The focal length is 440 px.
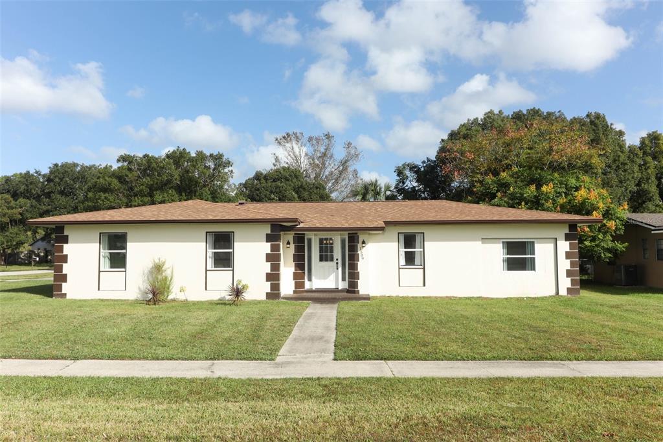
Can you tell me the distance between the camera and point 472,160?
1133 inches

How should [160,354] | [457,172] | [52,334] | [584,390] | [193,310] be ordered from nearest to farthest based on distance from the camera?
[584,390], [160,354], [52,334], [193,310], [457,172]

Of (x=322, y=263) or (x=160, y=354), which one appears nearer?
(x=160, y=354)

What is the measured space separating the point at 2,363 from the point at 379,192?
28.8m

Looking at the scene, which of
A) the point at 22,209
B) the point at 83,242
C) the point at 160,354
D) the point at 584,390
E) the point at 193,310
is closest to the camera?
the point at 584,390

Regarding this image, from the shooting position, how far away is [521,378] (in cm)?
629

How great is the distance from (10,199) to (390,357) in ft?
180

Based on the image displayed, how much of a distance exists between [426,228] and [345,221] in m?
2.99

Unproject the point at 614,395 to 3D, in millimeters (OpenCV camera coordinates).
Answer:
(3595, 2211, 5551)

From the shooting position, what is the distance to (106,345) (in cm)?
827

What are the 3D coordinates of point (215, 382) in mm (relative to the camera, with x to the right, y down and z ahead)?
(-1622, 2267, 6125)

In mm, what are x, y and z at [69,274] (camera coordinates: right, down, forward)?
(-9100, 1856, 15164)

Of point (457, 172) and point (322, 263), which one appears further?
point (457, 172)

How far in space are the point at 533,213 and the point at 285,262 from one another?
9.50 metres

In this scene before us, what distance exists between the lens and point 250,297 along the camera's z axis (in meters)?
14.6

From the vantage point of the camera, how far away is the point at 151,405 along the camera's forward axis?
5.19 m

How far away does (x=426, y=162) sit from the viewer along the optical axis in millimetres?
37375

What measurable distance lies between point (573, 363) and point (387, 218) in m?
9.80

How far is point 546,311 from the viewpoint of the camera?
12172mm

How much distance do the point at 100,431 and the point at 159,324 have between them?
6.07 m

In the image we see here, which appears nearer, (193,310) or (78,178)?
(193,310)

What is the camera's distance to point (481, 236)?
15961 mm

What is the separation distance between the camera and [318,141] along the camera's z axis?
4709 cm
